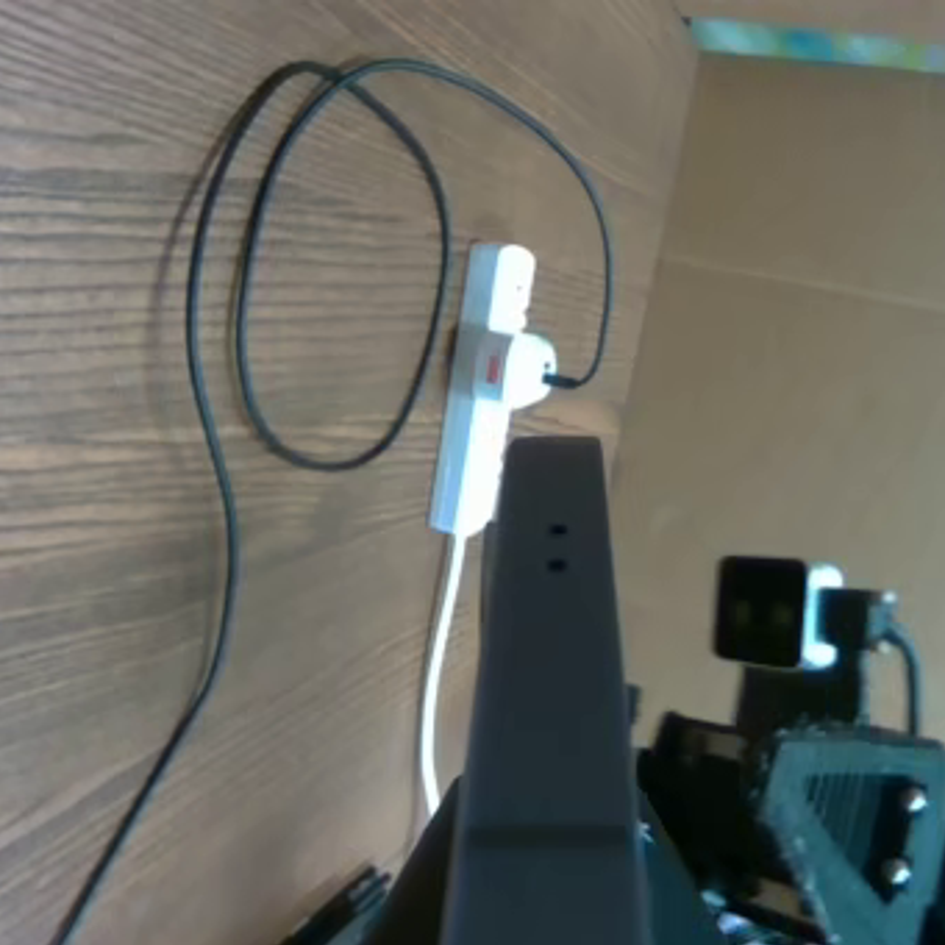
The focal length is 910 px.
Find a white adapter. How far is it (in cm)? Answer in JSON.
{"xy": [507, 359], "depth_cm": 59.6}
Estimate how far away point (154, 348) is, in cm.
38.9
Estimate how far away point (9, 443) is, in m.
0.337
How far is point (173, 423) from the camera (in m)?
0.410
